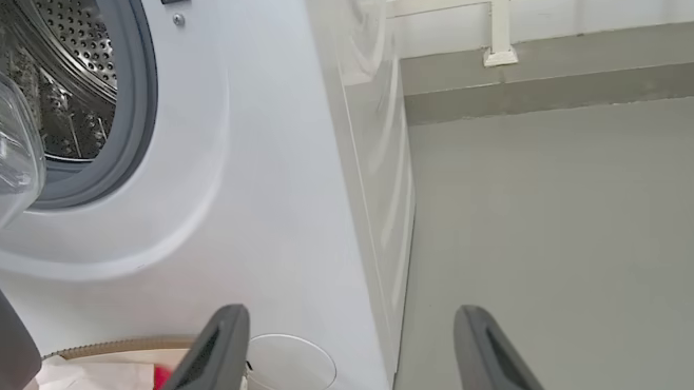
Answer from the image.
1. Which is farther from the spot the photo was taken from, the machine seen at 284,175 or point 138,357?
point 138,357
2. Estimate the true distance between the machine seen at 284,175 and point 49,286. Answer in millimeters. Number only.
329
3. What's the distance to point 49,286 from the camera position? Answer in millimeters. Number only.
562
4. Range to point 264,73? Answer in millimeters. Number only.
396
